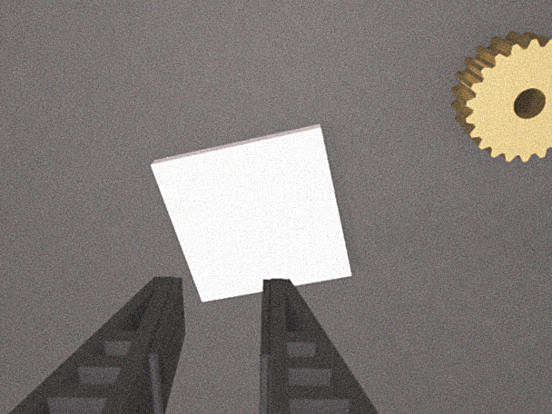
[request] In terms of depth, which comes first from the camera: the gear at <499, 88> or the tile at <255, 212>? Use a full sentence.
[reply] The gear at <499, 88> and the tile at <255, 212> differ in depth, and the closer of them is the gear.
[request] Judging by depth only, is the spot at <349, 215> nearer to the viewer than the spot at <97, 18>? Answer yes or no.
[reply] No
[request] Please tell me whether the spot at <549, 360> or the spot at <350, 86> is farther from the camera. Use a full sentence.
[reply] Of the spot at <549, 360> and the spot at <350, 86>, the one sitting further away is the spot at <549, 360>.
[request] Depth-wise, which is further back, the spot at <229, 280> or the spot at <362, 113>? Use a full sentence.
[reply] For the spot at <229, 280> versus the spot at <362, 113>, the deeper object is the spot at <229, 280>.
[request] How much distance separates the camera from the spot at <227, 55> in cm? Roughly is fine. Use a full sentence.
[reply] The distance from the camera to the spot at <227, 55> is 14 centimetres.
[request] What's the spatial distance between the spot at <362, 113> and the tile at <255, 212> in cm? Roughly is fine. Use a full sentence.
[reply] The vector from the spot at <362, 113> to the tile at <255, 212> has a length of 5 centimetres.
